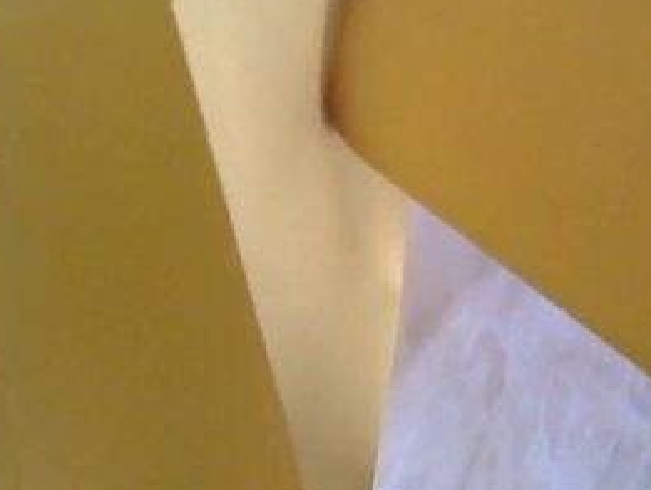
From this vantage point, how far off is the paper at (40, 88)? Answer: About 7.6 cm
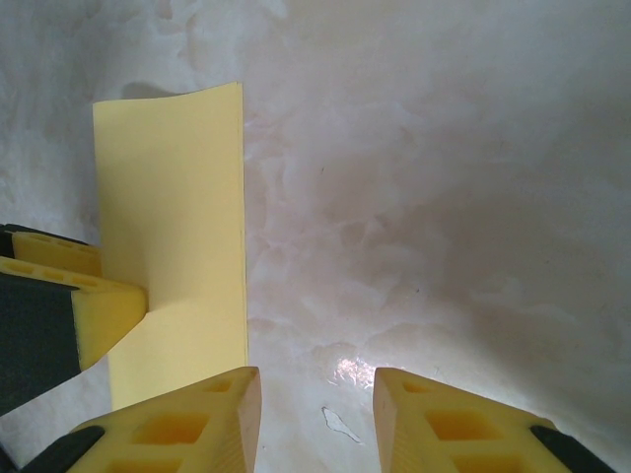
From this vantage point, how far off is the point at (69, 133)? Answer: About 24.9 cm
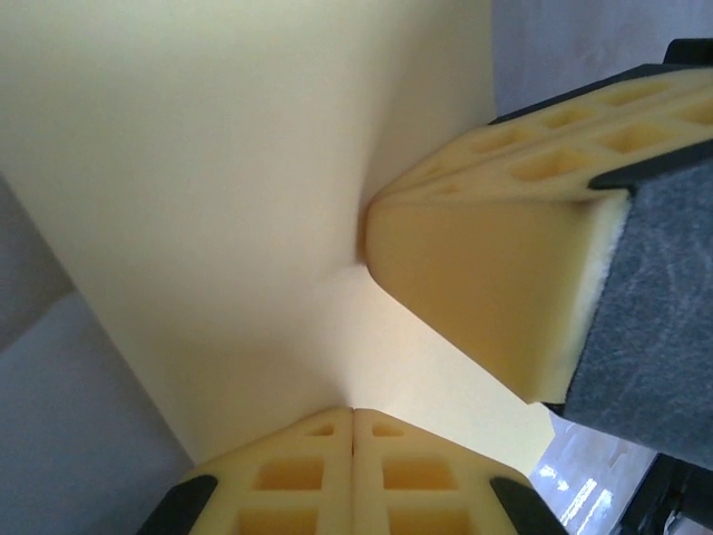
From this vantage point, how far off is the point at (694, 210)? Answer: About 5.0 cm
